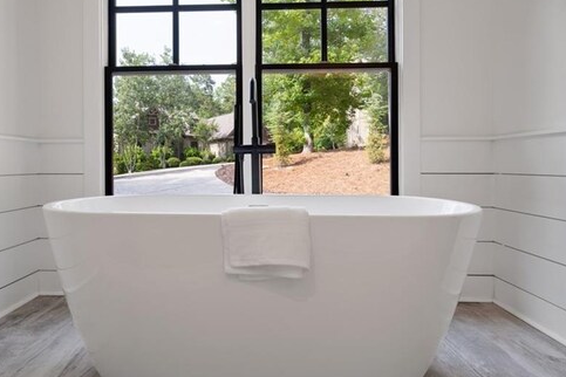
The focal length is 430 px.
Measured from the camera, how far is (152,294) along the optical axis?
1.23 meters

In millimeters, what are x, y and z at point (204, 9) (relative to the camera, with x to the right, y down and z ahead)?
(-481, -1092, 2542)

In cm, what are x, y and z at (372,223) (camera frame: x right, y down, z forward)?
(24, 9, 120)

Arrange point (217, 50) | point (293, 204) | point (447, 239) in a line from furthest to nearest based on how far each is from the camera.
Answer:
point (217, 50) > point (293, 204) > point (447, 239)

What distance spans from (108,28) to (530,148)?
2.45 meters

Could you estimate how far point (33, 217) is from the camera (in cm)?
242

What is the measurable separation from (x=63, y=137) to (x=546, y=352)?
2628 mm

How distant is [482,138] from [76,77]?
2362 mm

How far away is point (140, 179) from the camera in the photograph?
2.57 m

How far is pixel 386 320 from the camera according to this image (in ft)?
4.11

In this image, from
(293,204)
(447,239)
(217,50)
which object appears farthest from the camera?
(217,50)

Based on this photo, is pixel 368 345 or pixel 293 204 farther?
pixel 293 204

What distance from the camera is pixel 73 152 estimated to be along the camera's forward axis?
2.42 m

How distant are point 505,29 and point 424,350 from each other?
189cm

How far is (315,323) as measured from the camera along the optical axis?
124cm

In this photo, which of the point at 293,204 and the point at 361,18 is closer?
the point at 293,204

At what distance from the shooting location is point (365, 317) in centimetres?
124

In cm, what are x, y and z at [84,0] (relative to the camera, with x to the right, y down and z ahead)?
(-116, -110, 237)

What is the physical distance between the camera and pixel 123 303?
1.24 metres

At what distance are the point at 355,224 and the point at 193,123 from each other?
5.38ft

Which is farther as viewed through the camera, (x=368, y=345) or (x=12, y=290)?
(x=12, y=290)

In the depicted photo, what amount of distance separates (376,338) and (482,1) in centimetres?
208

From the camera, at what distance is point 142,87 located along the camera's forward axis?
2.55m
